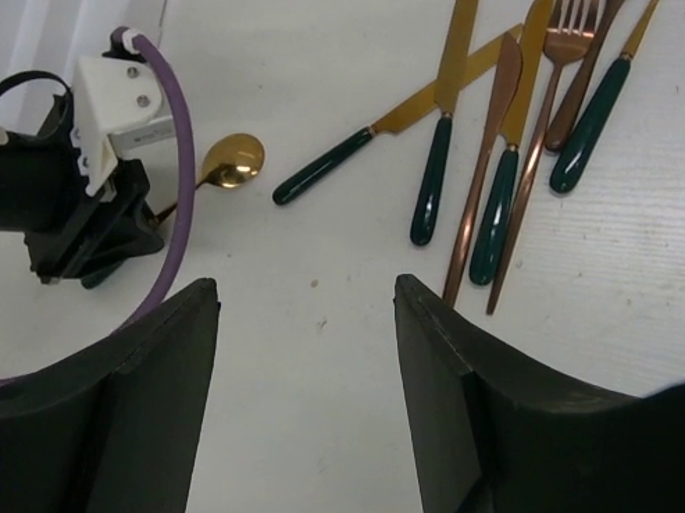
Q: If the dark green handle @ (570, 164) were moved halfway toward the gold-bladed knife @ (420, 104), would it then be left of the gold-bladed knife @ (420, 104) in the camera's view?
A: no
Q: Is it wrong to say the gold-bladed knife @ (420, 104) isn't to the left of the dark green handle?
A: yes
Q: If the centre marker had to be moved to sit on the green-handled gold knife @ (493, 227), should the marker go left or right?
A: right
Q: Tapping the green-handled gold knife @ (493, 227) on its right edge sends it which way, away from the centre or toward the centre of the image?
A: toward the centre
